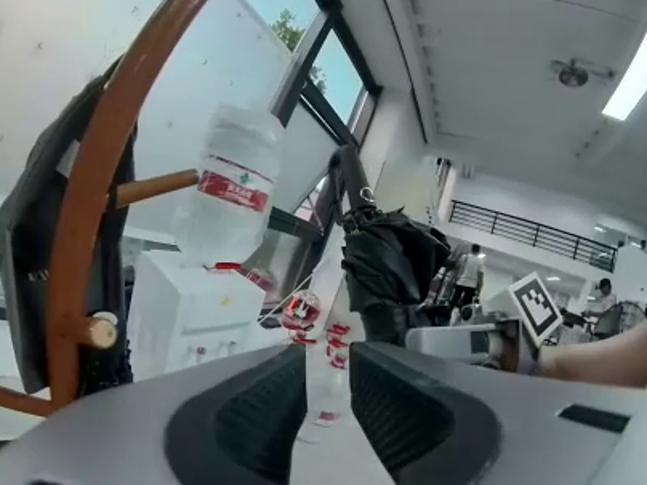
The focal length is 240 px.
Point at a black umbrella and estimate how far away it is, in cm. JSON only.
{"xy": [396, 255], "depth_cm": 20.7}
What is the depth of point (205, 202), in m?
0.566
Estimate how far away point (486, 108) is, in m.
2.054
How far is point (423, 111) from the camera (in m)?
2.295
